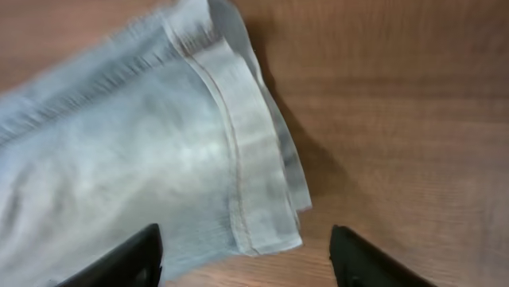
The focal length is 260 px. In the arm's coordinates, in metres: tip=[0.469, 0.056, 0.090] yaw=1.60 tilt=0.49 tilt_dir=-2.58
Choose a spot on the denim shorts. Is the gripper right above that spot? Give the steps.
Denim shorts: pixel (145, 139)
Spot straight below the gripper: (277, 202)
Error right in the picture ≈ -0.119 m
Error up in the picture ≈ 0.035 m
Picture right, in the arm's axes = (cos(yaw), sin(yaw)) = (cos(1.60), sin(1.60)) = (-0.029, 1.000)
Picture up, in the arm's axes = (-sin(yaw), cos(yaw)) = (-1.000, -0.029)
Move = error right × picture right + error up × picture up = -0.119 × (-0.029, 1.000) + 0.035 × (-1.000, -0.029) = (-0.032, -0.120) m
Goal = tip + move = (0.469, 0.056) + (-0.032, -0.120) = (0.437, -0.064) m
Distance to move = √((-0.032)² + (-0.120)²) = 0.124 m
Lined up (within 0.02 m)? 0.124 ≥ 0.02, so no
